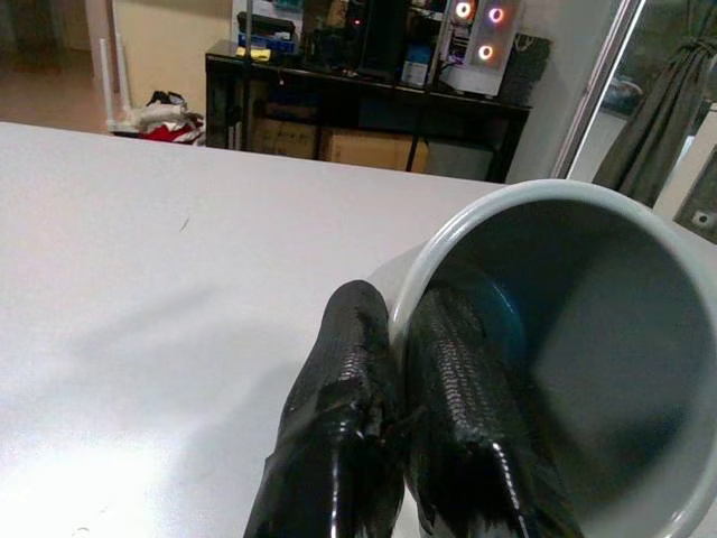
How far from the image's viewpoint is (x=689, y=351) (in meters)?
0.091

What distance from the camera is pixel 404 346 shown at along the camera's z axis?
0.080 metres

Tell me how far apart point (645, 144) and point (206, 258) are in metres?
1.484

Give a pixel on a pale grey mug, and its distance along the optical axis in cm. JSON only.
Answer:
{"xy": [582, 335], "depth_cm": 12.5}

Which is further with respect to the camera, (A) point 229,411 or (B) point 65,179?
(B) point 65,179

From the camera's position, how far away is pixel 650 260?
0.307ft

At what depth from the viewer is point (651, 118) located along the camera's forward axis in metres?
1.392

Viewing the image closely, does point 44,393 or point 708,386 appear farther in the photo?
point 44,393

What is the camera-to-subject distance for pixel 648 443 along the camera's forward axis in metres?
0.097

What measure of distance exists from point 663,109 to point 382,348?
1657 millimetres

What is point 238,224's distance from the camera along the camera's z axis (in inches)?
18.04

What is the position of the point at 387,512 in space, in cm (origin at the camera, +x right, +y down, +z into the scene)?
(0.4, 3.5, 6.4)

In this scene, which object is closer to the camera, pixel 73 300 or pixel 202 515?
pixel 202 515

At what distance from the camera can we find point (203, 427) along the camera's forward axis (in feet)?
0.795

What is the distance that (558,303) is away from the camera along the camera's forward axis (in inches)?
5.11

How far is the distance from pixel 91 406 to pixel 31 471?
39 millimetres

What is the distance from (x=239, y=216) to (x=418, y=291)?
1.367ft

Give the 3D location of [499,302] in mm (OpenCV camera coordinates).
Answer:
(45, 12, 144)
